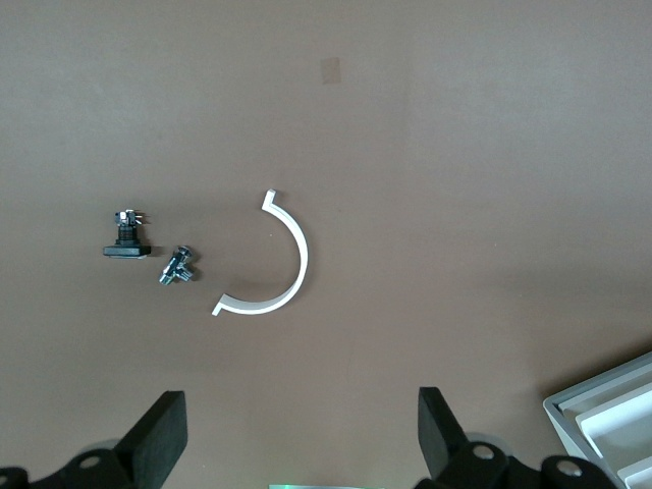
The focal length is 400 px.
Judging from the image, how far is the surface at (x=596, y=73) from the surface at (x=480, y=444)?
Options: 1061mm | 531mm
531mm
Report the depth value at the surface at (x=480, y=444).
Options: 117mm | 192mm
117mm
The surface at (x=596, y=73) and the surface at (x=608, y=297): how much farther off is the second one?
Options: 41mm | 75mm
75mm
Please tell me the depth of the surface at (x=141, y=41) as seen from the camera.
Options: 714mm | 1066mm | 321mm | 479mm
479mm
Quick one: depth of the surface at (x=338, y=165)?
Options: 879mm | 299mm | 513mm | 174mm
513mm
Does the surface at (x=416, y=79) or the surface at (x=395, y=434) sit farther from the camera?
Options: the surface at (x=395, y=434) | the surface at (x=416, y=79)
the surface at (x=395, y=434)
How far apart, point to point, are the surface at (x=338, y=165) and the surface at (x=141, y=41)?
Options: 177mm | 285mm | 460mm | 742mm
285mm
